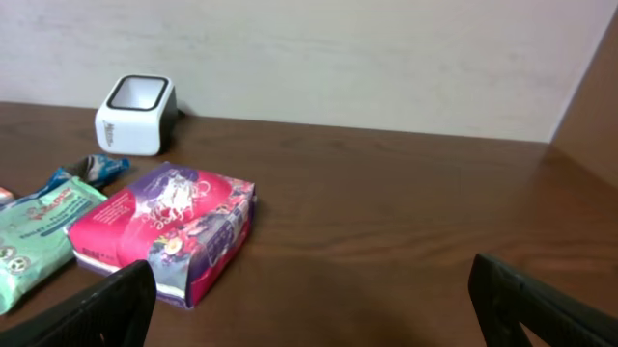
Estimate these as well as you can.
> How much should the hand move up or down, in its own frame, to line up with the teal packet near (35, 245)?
You'd move 9.3 centimetres down.
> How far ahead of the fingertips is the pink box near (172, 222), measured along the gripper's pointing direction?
The pink box near (172, 222) is 15.5 centimetres ahead.
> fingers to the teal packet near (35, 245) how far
28.2 centimetres in a straight line.
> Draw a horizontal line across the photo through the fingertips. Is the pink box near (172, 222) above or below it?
The pink box near (172, 222) appears above the fingertips in the photo.
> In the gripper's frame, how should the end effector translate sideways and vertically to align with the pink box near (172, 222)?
It's 11.7 centimetres left and 8.1 centimetres down.
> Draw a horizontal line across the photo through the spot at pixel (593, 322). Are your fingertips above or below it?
In the photo, the fingertips are above the spot at pixel (593, 322).
